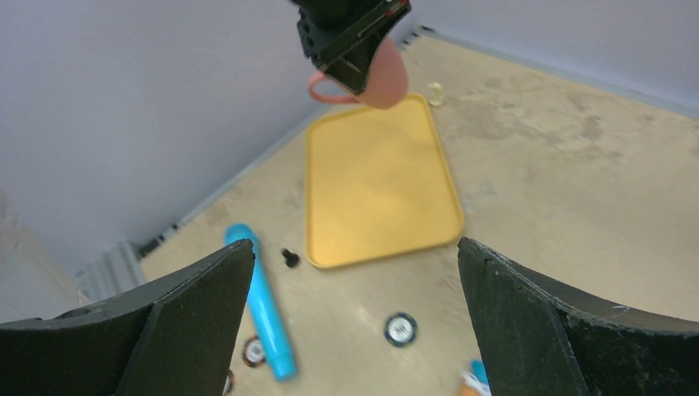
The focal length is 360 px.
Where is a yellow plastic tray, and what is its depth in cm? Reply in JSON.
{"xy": [384, 212], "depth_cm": 51.5}
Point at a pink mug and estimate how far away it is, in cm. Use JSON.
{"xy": [387, 82], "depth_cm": 41.3}
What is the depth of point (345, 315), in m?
0.445
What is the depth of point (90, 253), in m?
0.606
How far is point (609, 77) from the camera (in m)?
0.540
